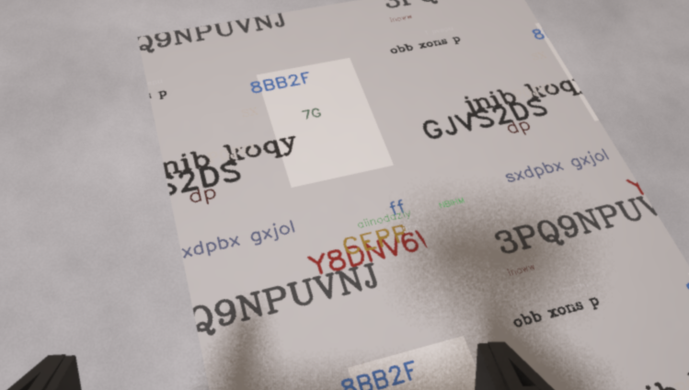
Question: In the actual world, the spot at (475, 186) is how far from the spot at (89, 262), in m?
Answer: 0.172

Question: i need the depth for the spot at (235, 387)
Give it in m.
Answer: 0.263

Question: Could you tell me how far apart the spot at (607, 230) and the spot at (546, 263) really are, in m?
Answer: 0.035

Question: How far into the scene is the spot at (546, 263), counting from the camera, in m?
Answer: 0.301

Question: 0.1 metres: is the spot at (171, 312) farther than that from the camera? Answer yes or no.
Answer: yes

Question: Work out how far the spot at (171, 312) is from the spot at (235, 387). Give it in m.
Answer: 0.041

